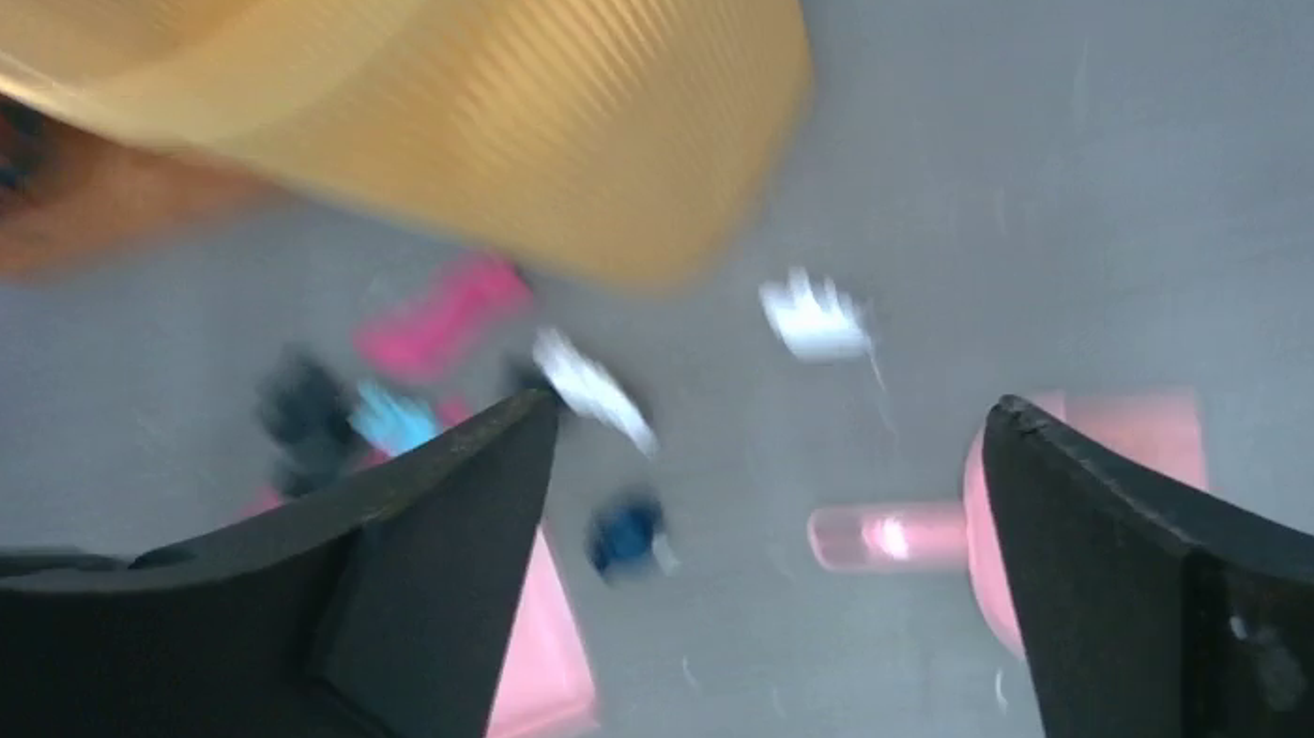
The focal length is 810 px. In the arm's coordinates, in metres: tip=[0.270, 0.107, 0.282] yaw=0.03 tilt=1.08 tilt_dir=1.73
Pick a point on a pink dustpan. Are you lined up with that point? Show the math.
Pink dustpan: at (879, 536)
Spot straight below the gripper: (903, 452)
Offset right in the image ≈ -0.013 m
Offset up in the image ≈ -0.043 m
Image right, in the arm's axes = (cos(yaw), sin(yaw)) = (cos(0.03), sin(0.03)) = (1.000, 0.030)
Image up, in the arm's axes = (-sin(yaw), cos(yaw)) = (-0.030, 1.000)
Move = offset right × image right + offset up × image up = -0.013 × (1.000, 0.030) + (-0.043) × (-0.030, 1.000) = (-0.012, -0.043) m
New position = tip + move = (0.270, 0.107) + (-0.012, -0.043) = (0.258, 0.064) m
Distance to move = √((-0.012)² + (-0.043)²) = 0.045 m
Lined up (within 0.02 m)? 0.045 ≥ 0.02, so no
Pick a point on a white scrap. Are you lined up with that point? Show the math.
White scrap: at (592, 395)
Spot straight below the gripper: (903, 452)
Offset right in the image ≈ -0.168 m
Offset up in the image ≈ 0.032 m
Image right, in the arm's axes = (cos(yaw), sin(yaw)) = (cos(0.03), sin(0.03)) = (1.000, 0.030)
Image up, in the arm's axes = (-sin(yaw), cos(yaw)) = (-0.030, 1.000)
Move = offset right × image right + offset up × image up = -0.168 × (1.000, 0.030) + 0.032 × (-0.030, 1.000) = (-0.169, 0.027) m
New position = tip + move = (0.270, 0.107) + (-0.169, 0.027) = (0.101, 0.134) m
Distance to move = √((-0.169)² + 0.027²) = 0.171 m
Lined up (within 0.02 m)? 0.171 ≥ 0.02, so no
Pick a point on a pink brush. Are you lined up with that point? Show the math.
Pink brush: at (415, 338)
Spot straight below the gripper: (903, 452)
Offset right in the image ≈ -0.290 m
Offset up in the image ≈ 0.070 m
Image right, in the arm's axes = (cos(yaw), sin(yaw)) = (cos(0.03), sin(0.03)) = (1.000, 0.030)
Image up, in the arm's axes = (-sin(yaw), cos(yaw)) = (-0.030, 1.000)
Move = offset right × image right + offset up × image up = -0.290 × (1.000, 0.030) + 0.070 × (-0.030, 1.000) = (-0.292, 0.061) m
New position = tip + move = (0.270, 0.107) + (-0.292, 0.061) = (-0.022, 0.168) m
Distance to move = √((-0.292)² + 0.061²) = 0.298 m
Lined up (within 0.02 m)? 0.298 ≥ 0.02, so no
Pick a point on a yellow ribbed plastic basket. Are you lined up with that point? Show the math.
Yellow ribbed plastic basket: at (475, 38)
Spot straight below the gripper: (903, 452)
Offset right in the image ≈ -0.085 m
Offset up in the image ≈ 0.102 m
Image right, in the arm's axes = (cos(yaw), sin(yaw)) = (cos(0.03), sin(0.03)) = (1.000, 0.030)
Image up, in the arm's axes = (-sin(yaw), cos(yaw)) = (-0.030, 1.000)
Move = offset right × image right + offset up × image up = -0.085 × (1.000, 0.030) + 0.102 × (-0.030, 1.000) = (-0.088, 0.099) m
New position = tip + move = (0.270, 0.107) + (-0.088, 0.099) = (0.182, 0.206) m
Distance to move = √((-0.088)² + 0.099²) = 0.132 m
Lined up (within 0.02 m)? 0.132 ≥ 0.02, so no
